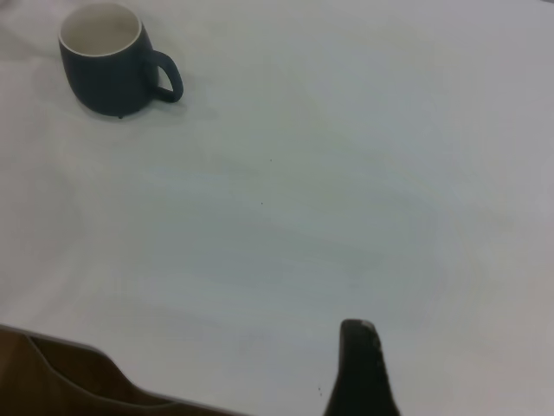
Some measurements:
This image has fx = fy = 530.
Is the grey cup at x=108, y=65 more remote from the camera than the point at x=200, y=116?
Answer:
No
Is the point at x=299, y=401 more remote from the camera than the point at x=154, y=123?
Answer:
No
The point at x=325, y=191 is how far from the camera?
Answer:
54.0 cm
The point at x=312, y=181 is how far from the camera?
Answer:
54.6 cm
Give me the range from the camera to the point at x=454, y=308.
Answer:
48.1 cm
